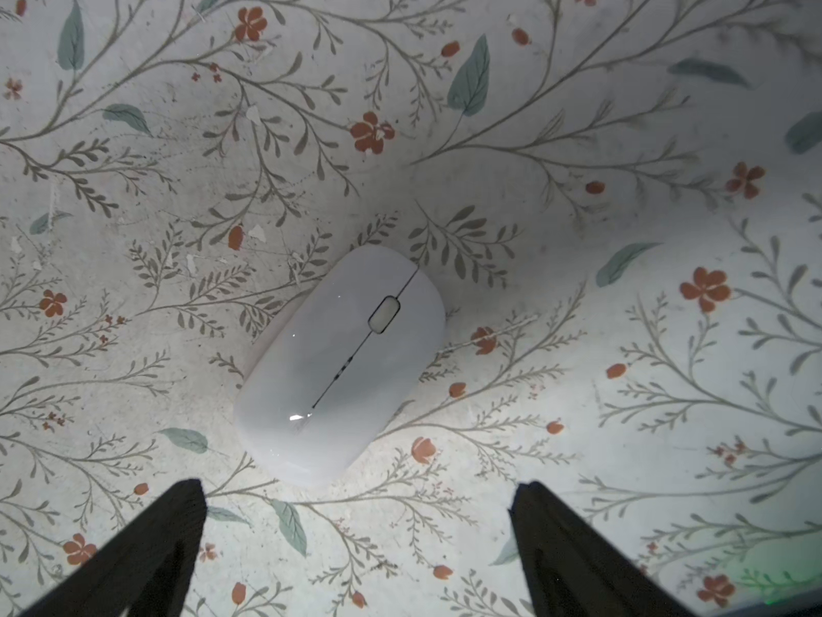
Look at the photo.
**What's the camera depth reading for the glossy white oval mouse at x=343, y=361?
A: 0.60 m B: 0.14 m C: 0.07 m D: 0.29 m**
B

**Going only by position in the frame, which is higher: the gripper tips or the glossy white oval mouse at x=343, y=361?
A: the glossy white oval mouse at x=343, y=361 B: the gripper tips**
A

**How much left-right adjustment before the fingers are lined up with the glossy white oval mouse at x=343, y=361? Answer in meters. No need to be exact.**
0.01 m to the left

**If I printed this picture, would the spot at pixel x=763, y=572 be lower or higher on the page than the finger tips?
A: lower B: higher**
A

